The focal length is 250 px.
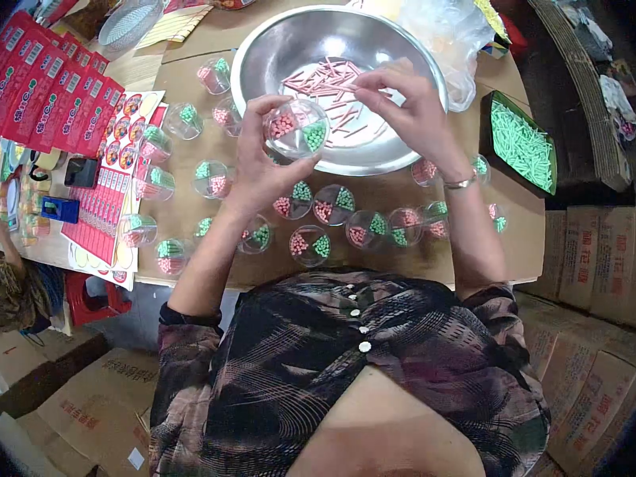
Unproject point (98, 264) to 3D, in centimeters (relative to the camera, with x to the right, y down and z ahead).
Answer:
(-53.6, 6.4, 41.4)

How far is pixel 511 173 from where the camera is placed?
0.416 m

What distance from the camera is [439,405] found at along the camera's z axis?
0.463ft

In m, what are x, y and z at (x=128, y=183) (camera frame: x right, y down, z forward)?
(-0.408, -0.118, 0.400)

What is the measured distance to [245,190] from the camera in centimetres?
24.7

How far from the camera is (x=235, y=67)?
1.010 ft

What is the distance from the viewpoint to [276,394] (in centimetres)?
16.0

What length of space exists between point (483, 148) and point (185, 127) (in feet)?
2.066

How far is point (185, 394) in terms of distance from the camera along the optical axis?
171 mm

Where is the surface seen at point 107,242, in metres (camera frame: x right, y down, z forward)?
(-0.478, 0.009, 0.402)

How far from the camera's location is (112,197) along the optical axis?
406mm

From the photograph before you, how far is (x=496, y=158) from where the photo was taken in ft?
1.333

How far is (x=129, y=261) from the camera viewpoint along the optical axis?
416mm
